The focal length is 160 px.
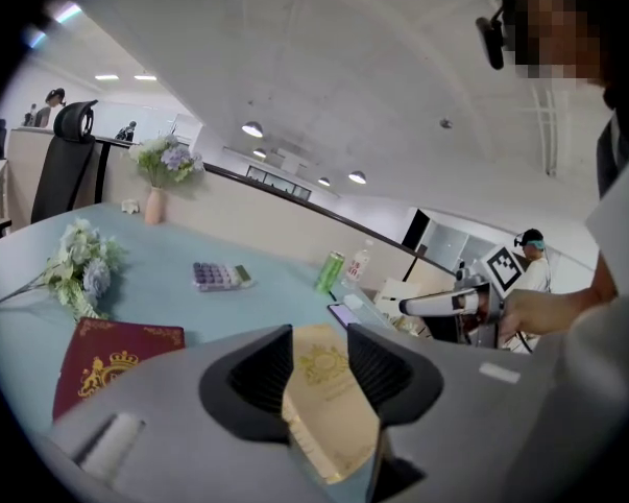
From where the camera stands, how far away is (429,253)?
4406mm

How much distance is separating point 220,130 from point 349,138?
160.18 inches

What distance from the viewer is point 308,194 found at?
6.958m

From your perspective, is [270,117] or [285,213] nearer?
[285,213]

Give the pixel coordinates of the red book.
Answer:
(107, 365)

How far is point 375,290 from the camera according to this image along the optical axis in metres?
0.984

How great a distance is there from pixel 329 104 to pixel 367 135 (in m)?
1.240

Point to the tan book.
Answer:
(330, 402)

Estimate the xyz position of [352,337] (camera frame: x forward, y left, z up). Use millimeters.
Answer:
(95, -24, -58)

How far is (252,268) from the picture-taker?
1.611 ft

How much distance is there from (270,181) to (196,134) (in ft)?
12.159

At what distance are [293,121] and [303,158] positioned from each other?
1.986 meters

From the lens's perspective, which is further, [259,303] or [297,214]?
[297,214]

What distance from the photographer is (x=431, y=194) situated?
118.16 inches

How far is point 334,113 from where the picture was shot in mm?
2974

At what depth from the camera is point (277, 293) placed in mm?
426

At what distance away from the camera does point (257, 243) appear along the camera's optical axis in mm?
642

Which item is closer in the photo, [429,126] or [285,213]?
[285,213]

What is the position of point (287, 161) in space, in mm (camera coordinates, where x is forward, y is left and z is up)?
(5627, 1099, 3563)
